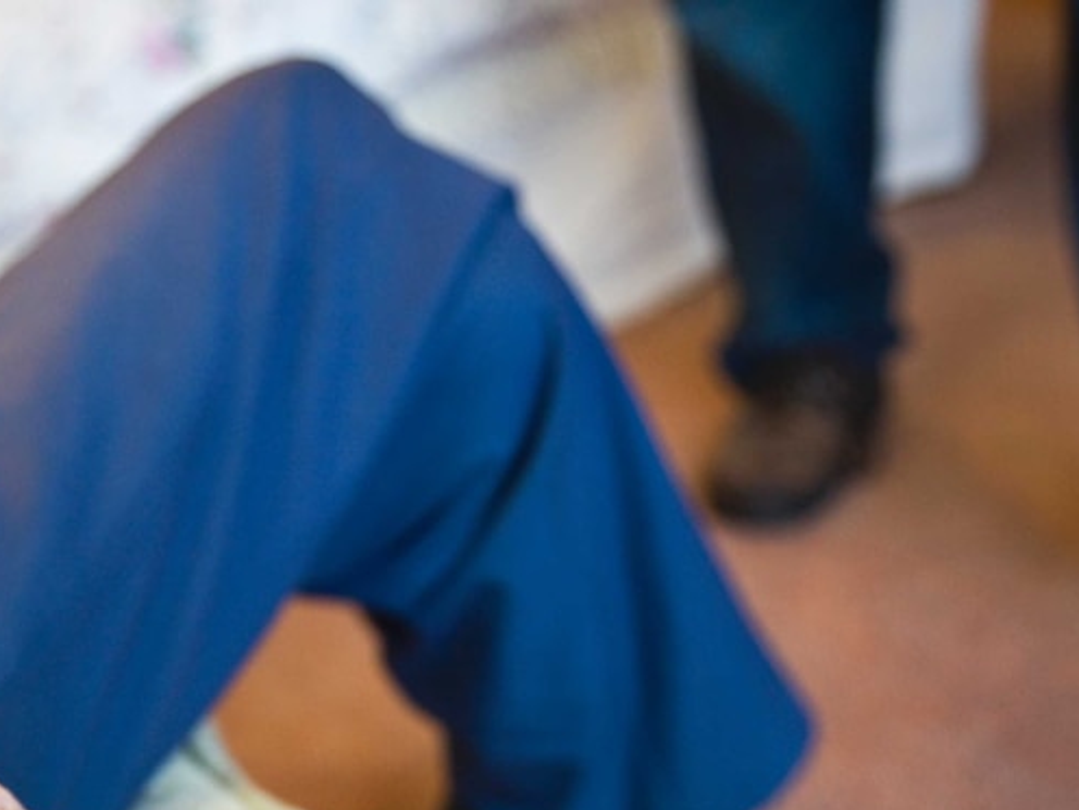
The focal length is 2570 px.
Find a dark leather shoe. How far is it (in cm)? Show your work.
Pixel: (797, 438)
Edges: (725, 517), (864, 364)
Apparent size = √((864 − 725)² + (517 − 364)²) = 207 px
True size ≈ 15.4 cm
Depth = focal length × true size ÷ apparent size = 2570 × 15.4 ÷ 207 = 191.2 cm
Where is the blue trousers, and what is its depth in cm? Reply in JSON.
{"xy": [179, 521], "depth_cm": 115.2}
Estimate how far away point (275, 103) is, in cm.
122.5
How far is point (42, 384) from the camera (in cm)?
115.6
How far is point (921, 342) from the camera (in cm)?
208.5
